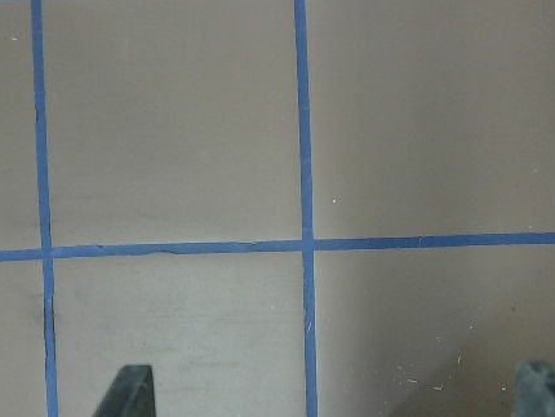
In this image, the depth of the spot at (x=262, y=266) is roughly 53.6 centimeters.
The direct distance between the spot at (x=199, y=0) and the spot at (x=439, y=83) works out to 22.3 centimeters.
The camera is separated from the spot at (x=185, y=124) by 54.3 centimeters.
